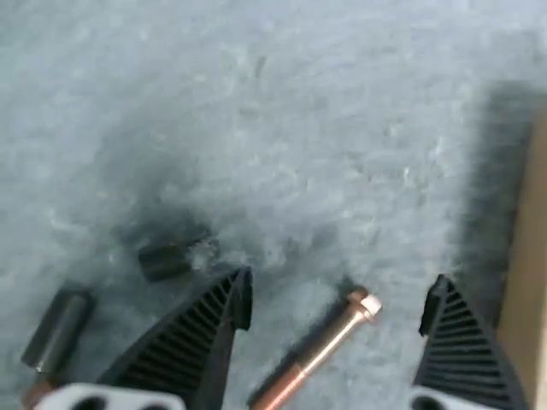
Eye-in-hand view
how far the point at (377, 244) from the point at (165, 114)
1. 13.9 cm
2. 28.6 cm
1

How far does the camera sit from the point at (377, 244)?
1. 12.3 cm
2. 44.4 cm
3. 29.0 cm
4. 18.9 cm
4

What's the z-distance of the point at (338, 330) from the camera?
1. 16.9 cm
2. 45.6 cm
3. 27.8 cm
1

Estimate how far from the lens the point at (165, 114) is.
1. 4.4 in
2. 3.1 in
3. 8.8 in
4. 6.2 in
3

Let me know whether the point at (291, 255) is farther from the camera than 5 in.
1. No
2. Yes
2

